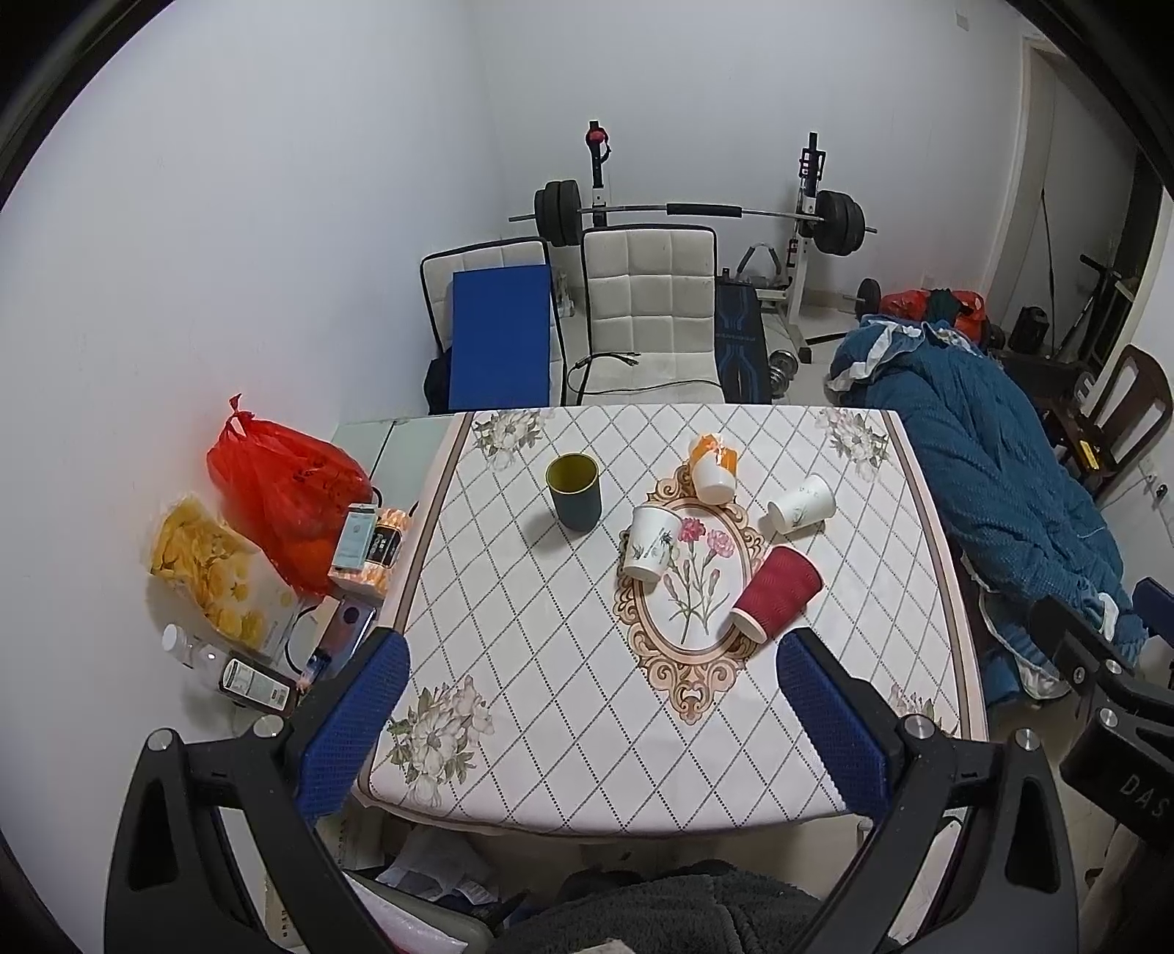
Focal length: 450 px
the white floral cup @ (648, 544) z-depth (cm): 58
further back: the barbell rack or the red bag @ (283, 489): barbell rack
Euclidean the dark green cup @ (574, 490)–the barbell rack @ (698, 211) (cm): 169
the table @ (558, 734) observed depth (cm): 50
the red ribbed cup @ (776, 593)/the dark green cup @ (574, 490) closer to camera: red ribbed cup
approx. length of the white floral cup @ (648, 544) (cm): 11
